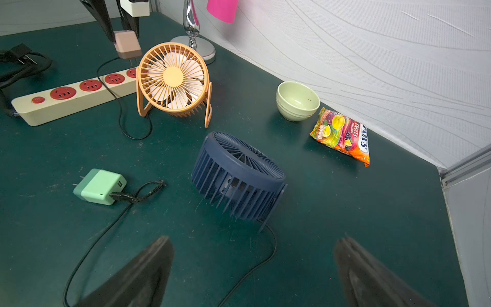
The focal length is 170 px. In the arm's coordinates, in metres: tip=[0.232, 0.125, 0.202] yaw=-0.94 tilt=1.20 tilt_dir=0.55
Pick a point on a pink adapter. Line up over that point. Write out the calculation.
Pink adapter: pixel (127, 44)
Going straight down, the gripper lands at: (223, 289)
Error right in the picture ≈ -0.245 m
Error up in the picture ≈ 0.349 m
Picture right, in the arm's axes = (cos(yaw), sin(yaw)) = (cos(-0.94), sin(-0.94)) = (0.590, -0.808)
Picture up, in the arm's axes = (-sin(yaw), cos(yaw)) = (0.808, 0.590)
Move = error right · picture right + error up · picture up = -0.245 · (0.590, -0.808) + 0.349 · (0.808, 0.590) = (0.137, 0.404) m
Goal = tip + move = (0.232, 0.125) + (0.137, 0.404) = (0.369, 0.529) m
Length of the move = √(0.137² + 0.404²) = 0.427 m
Lined up before the move (within 0.02 m)? 0.427 ≥ 0.02, so no
